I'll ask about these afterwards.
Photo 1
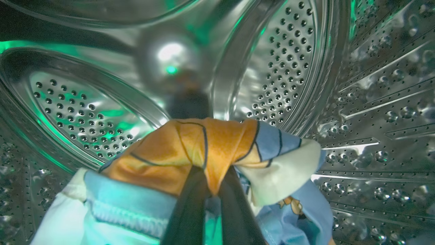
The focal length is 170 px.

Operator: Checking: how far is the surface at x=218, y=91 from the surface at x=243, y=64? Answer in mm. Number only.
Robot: 63
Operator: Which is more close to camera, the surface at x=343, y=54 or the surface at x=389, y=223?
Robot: surface at x=389, y=223
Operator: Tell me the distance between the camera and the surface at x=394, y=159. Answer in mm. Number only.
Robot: 180
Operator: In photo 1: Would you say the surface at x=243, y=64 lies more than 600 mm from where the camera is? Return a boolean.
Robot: false
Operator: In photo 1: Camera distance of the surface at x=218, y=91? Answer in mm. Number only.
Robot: 291
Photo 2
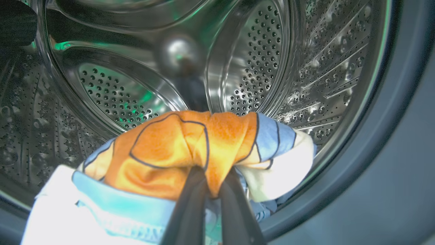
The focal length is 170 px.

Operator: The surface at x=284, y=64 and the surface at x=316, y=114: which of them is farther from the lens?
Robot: surface at x=284, y=64
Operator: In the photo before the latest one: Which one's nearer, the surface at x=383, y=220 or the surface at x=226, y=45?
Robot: surface at x=383, y=220
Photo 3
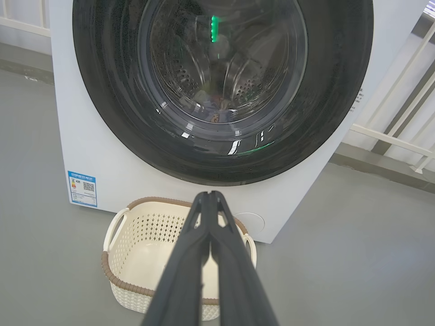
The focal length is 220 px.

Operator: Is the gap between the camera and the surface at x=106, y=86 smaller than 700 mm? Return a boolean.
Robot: true
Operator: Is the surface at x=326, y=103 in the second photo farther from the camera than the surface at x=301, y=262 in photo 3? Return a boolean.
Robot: false
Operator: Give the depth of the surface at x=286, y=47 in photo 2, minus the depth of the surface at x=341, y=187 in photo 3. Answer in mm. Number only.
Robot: -717
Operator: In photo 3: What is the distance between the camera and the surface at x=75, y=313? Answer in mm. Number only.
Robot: 411
